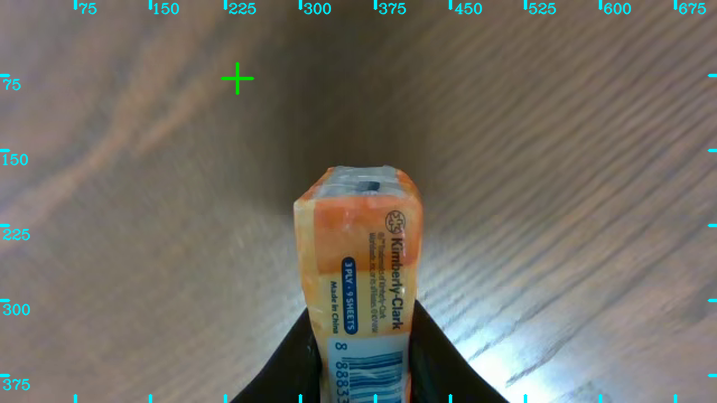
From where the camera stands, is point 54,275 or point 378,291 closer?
point 378,291
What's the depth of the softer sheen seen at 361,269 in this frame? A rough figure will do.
68 mm
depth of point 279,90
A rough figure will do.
144 mm
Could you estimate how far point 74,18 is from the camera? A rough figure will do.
149 mm
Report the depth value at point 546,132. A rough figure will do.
136 mm
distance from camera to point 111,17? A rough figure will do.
148 mm
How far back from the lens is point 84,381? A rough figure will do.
164 mm
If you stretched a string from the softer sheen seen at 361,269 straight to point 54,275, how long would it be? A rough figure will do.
165 mm
